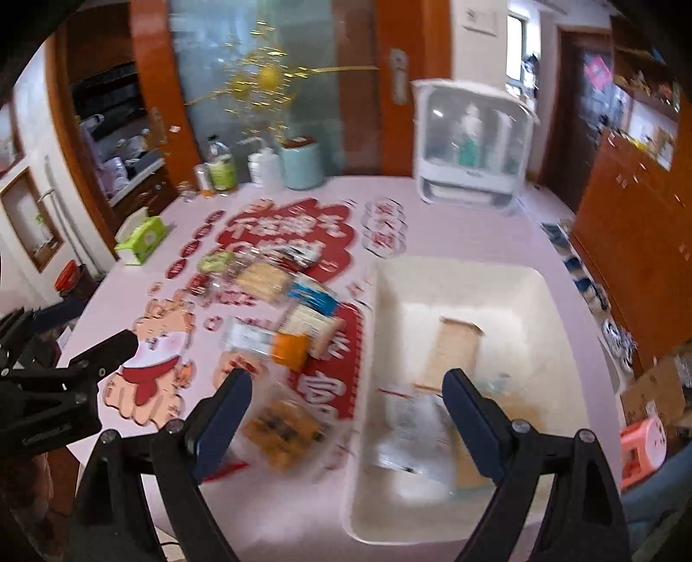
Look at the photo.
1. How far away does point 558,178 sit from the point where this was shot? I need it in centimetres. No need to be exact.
205 cm.
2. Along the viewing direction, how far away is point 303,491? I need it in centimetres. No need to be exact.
23 cm.
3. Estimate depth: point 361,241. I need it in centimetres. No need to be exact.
50 cm.
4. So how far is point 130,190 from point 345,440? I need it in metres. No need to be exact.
1.73 m.
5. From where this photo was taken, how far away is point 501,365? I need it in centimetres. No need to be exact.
31 cm.
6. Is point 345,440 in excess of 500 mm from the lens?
No.
